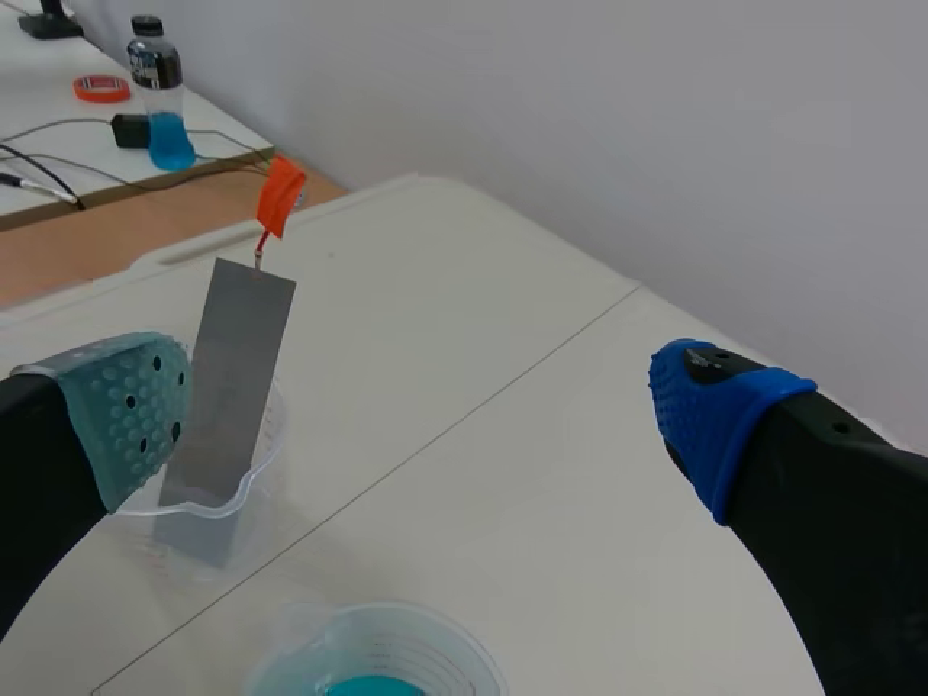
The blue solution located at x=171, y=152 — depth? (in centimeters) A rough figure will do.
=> 94 centimeters
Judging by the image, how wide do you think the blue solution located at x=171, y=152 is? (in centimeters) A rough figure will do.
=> 6 centimeters
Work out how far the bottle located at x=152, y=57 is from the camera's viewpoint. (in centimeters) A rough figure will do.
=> 82 centimeters
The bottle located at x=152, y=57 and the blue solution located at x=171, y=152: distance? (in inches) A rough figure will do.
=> 6 inches
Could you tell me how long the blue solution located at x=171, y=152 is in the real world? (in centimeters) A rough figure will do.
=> 9 centimeters
